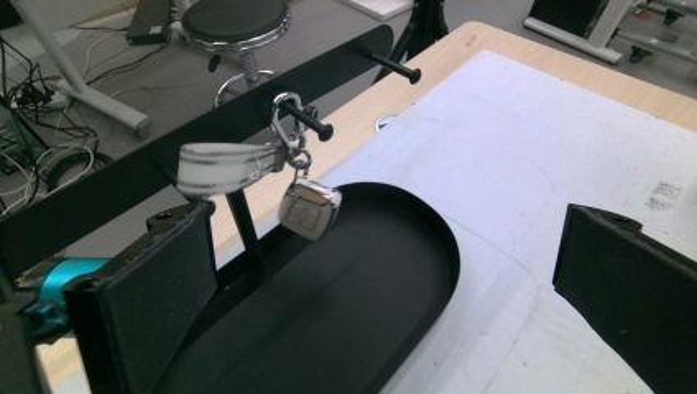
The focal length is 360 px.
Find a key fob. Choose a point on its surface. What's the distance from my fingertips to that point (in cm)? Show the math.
Where the fingertips would meet: pixel (379, 220), depth ≈ 11.4 cm
Key fob: pixel (311, 201), depth ≈ 23.6 cm
Forward = object depth − fingertip depth = 23.6 − 11.4 = 12.2 cm
Right of the fingertips ≈ -3.4 cm
Down from the fingertips ≈ -0.5 cm
Total distance = √(forward² + right² + down²) = √(12.2² + (-3.4)² + (-0.5)²) = 12.7 cm
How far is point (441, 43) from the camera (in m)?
0.61
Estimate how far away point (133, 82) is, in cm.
158.2
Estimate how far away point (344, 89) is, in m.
1.58
